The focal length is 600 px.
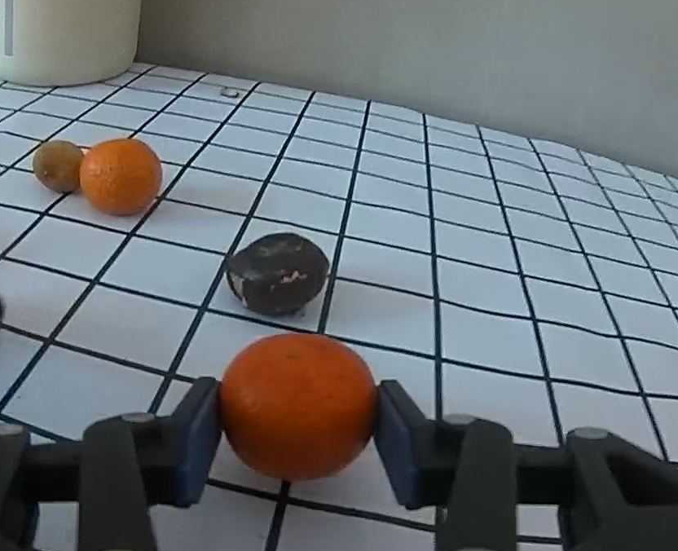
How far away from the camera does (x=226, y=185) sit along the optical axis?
1.079ft

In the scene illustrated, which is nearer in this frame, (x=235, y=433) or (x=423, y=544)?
(x=235, y=433)

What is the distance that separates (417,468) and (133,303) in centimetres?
16.3

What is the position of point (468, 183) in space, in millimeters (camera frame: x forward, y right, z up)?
(396, 86, 60)

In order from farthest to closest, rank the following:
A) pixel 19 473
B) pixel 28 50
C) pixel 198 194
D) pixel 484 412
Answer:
pixel 28 50 > pixel 198 194 > pixel 484 412 > pixel 19 473

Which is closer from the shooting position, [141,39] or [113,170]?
[113,170]

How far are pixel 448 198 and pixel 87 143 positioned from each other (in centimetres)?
22.6

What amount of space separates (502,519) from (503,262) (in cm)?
25.6

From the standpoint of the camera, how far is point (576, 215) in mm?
385

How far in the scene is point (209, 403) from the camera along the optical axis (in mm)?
129

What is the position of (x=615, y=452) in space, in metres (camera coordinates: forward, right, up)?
(0.085, 0.043, -0.028)

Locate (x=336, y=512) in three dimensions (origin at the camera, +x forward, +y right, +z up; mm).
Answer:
(170, 0, -70)

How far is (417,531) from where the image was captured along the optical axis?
0.553 ft

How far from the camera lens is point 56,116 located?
14.69 inches

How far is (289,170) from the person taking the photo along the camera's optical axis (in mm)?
360

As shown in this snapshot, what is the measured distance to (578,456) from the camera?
8.6 centimetres

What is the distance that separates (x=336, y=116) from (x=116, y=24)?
7.44 inches

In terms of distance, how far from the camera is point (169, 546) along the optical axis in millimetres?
148

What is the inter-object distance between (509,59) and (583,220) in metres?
0.184

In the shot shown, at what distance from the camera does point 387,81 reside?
510mm

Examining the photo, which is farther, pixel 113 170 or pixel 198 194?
pixel 198 194

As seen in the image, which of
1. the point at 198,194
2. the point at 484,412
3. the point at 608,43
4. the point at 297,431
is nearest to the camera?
the point at 297,431

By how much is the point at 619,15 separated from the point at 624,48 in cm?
3.0
